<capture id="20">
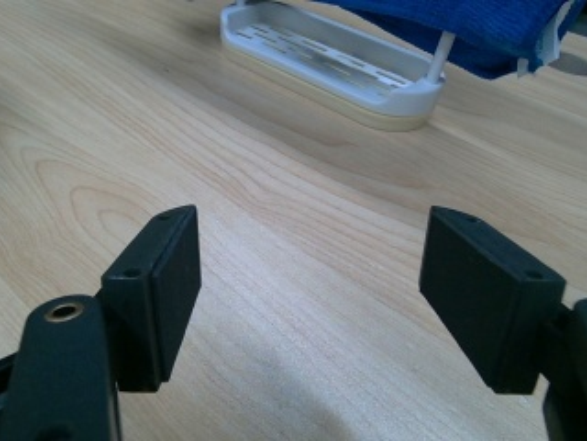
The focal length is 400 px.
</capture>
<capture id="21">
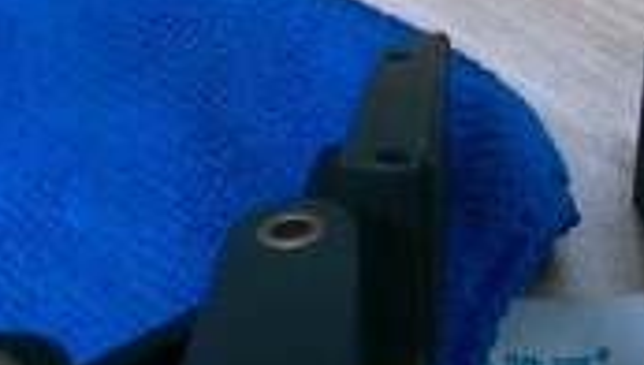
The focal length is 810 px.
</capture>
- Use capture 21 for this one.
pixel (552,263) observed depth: 104 millimetres
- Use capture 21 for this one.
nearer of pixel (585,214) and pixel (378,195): Pixel (378,195)
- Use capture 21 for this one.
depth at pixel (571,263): 104 millimetres
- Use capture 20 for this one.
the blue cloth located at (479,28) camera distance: 190 millimetres
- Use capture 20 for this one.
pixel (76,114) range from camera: 221 millimetres
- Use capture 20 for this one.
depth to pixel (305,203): 194 millimetres
